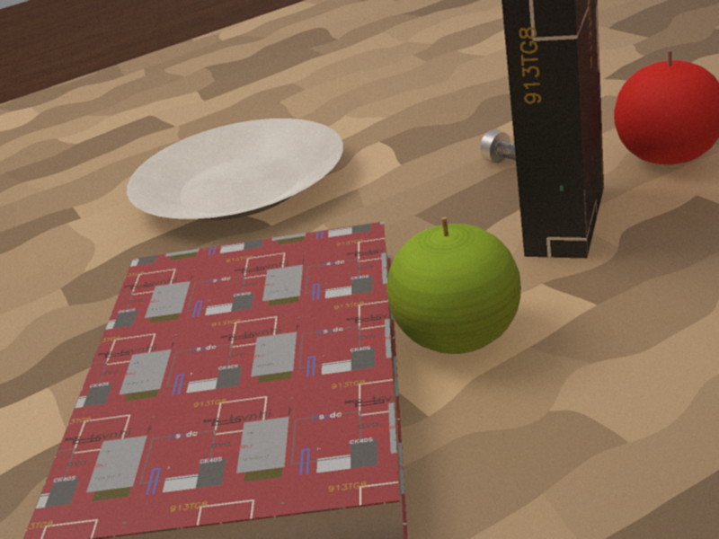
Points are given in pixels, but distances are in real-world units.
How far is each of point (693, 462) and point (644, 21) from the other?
590 mm

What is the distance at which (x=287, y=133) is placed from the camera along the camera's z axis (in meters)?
0.767

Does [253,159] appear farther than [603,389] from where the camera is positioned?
Yes

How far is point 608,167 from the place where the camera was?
65.6 cm

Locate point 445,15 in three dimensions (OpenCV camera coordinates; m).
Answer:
(0.092, -0.272, 1.008)

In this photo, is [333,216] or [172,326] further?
[333,216]

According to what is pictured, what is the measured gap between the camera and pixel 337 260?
558 millimetres

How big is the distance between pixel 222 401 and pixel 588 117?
0.865 ft

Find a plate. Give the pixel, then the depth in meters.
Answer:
(235, 169), 0.749 meters

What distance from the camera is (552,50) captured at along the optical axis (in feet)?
1.638

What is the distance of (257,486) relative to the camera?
1.335 feet

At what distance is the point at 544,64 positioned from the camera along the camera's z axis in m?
0.505

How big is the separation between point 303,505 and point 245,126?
0.453m

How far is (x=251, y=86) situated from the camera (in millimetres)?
920

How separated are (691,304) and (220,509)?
274 millimetres

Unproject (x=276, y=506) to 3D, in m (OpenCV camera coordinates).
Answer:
(-0.035, 0.099, 0.395)

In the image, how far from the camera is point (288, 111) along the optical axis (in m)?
0.847

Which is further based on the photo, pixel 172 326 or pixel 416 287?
pixel 172 326
